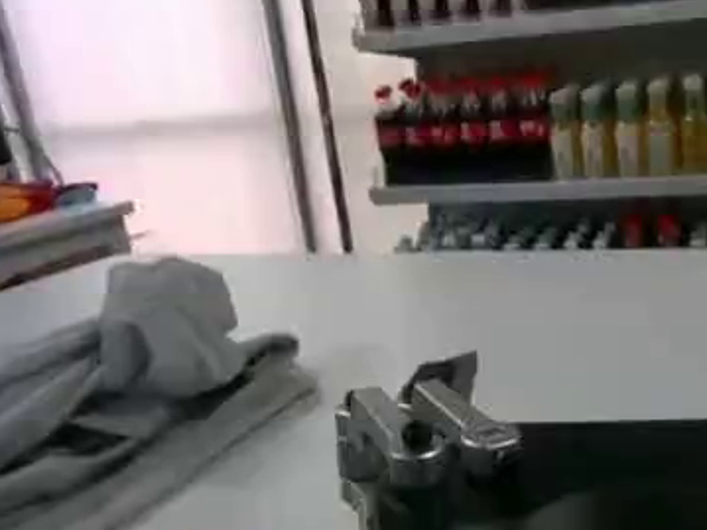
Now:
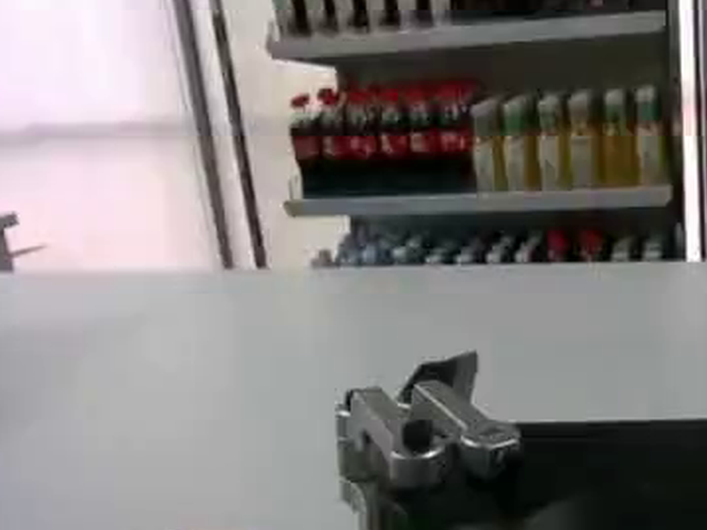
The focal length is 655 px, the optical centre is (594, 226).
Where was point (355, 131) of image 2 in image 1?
[436, 120]
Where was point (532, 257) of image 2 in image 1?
[609, 243]
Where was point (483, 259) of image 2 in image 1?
[560, 245]
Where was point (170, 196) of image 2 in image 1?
[261, 184]
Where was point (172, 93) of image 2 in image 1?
[263, 87]
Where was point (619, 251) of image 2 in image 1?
[697, 238]
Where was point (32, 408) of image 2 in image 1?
hidden
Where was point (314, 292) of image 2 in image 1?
[413, 275]
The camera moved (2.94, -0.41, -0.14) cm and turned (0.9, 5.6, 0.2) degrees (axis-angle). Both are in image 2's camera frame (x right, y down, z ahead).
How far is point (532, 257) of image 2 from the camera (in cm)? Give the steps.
Same point in image 1: (609, 243)
Lens distortion: small
Without the rotation = (609, 243) rotated by (-0.9, -5.6, -0.2) degrees = (545, 253)
Disparity in x = 545 - 532 = 13 px
Pixels from centre = 545 - 594 = -49 px
Depth = (focal length * move right - pixels from centre * move ahead) / disparity = (655 * 2.94 - (-49) * (-0.14)) / 13 = (1925.7 - 6.86) / 13 = 1918.84 / 13 = 147.6 cm
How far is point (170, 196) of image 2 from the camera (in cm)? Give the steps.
Same point in image 1: (261, 184)
Lens distortion: small
Without the rotation = (261, 184) rotated by (-0.9, -5.6, -0.2) degrees = (176, 194)
Disparity in x = 176 - 170 = 6 px, too small to triangulate
Depth by eye ≈ 225.6 cm
